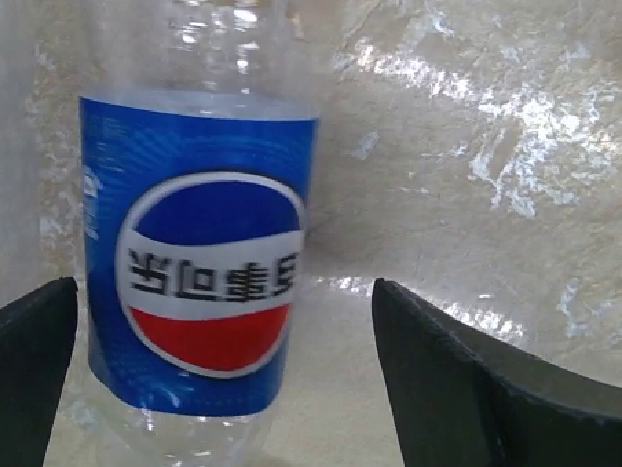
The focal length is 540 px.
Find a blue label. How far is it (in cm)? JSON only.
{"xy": [196, 199], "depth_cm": 11.7}
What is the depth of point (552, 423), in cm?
6.1
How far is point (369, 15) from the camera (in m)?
0.162
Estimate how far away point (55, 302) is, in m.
0.132
